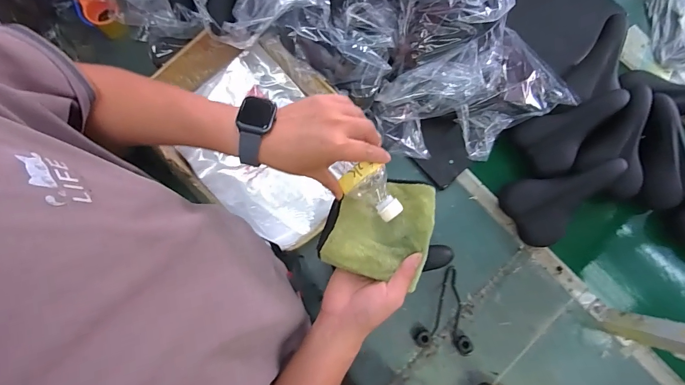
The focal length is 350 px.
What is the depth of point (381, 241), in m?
0.449
